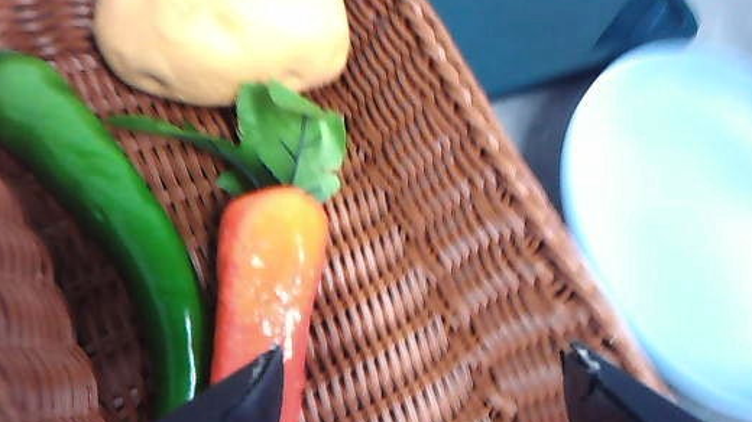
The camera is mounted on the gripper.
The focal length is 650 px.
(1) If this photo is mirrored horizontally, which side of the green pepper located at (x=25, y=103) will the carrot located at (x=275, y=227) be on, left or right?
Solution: left
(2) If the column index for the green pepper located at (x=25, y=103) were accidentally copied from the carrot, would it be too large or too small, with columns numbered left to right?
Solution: too large
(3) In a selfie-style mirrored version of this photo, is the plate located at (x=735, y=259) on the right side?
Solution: no
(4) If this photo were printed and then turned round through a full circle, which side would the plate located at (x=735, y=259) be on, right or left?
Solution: right
